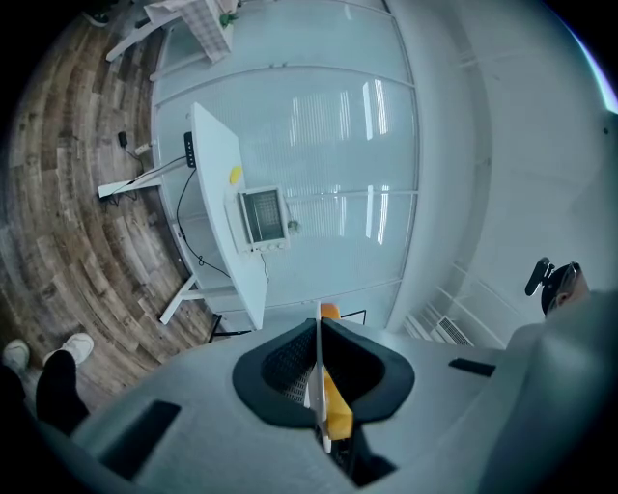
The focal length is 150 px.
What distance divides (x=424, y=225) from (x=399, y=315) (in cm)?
165.5

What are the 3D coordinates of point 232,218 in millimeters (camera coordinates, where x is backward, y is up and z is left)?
(-687, 143, 416)

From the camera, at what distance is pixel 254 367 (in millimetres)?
48

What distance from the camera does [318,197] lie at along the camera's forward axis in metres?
1.161

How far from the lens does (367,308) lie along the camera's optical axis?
1.910 m

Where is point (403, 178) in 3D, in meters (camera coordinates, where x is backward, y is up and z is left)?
(-1.209, 0.663, -0.870)

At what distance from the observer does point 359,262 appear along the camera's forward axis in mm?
1529

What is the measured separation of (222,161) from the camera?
0.614 metres

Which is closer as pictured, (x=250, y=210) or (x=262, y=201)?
(x=250, y=210)

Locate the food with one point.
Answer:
(336, 410)

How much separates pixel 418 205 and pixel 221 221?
1735 millimetres

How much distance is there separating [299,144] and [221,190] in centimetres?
70.3

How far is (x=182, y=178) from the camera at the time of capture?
0.891 m

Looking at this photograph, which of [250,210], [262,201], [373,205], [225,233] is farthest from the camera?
[373,205]

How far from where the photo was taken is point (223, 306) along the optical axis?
4.581 ft

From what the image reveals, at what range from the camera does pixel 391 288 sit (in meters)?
1.830

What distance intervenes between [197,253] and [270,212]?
32.57 inches

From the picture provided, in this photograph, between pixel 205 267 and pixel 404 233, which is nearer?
pixel 205 267
